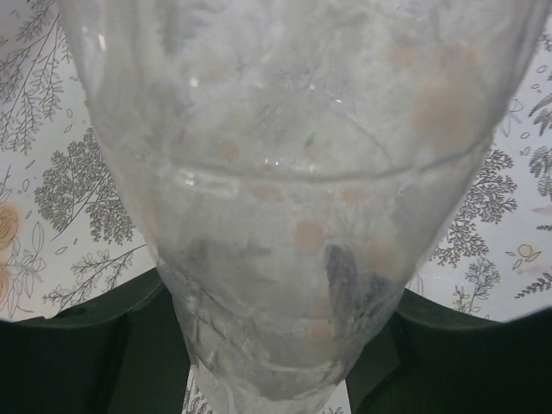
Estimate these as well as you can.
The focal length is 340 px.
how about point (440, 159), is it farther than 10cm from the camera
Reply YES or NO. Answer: YES
